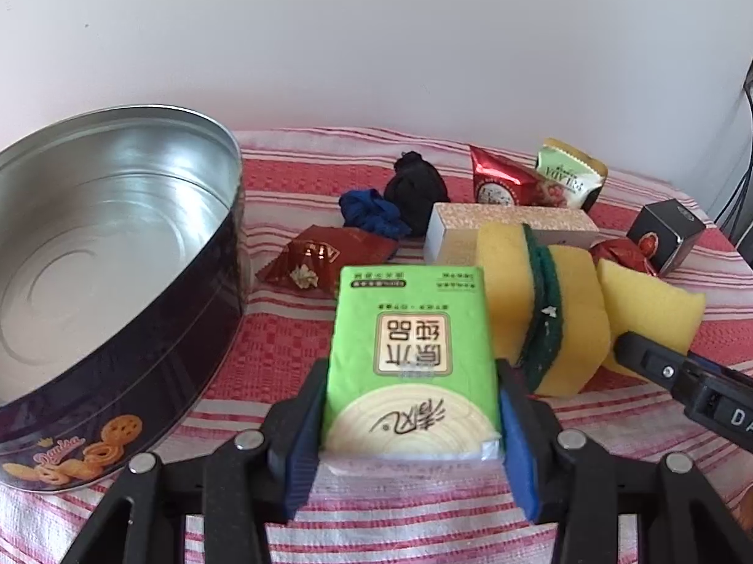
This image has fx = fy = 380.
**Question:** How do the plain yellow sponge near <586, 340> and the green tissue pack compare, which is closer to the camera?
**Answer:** green tissue pack

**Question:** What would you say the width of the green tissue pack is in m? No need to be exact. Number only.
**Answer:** 0.05

